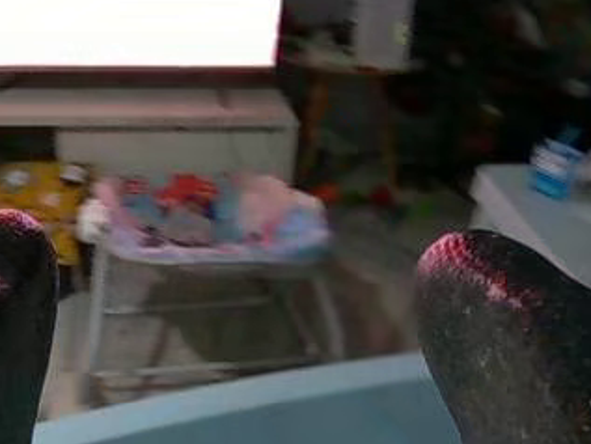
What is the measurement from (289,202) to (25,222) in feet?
4.080

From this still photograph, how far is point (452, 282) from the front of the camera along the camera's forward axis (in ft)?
0.313

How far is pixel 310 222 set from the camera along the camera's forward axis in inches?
48.35

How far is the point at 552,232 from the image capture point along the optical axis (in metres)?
1.014

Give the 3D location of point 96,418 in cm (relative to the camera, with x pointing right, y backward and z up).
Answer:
(-11.1, -41.4, -10.9)

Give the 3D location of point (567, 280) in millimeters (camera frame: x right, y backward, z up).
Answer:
(28, -84, -6)

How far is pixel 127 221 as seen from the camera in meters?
1.330

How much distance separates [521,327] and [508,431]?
0.039ft

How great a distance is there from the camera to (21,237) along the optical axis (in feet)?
0.295

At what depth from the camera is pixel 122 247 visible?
1099 millimetres

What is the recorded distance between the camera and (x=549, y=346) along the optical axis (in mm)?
77

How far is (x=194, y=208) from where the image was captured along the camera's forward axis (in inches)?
59.51

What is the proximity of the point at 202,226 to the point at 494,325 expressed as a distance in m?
1.403

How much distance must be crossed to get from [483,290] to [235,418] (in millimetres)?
367

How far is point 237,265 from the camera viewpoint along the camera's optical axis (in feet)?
3.541

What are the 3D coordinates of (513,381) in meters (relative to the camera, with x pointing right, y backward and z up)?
(0.022, -0.082, -0.016)

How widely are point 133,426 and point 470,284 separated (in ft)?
1.161

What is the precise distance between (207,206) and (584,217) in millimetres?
736
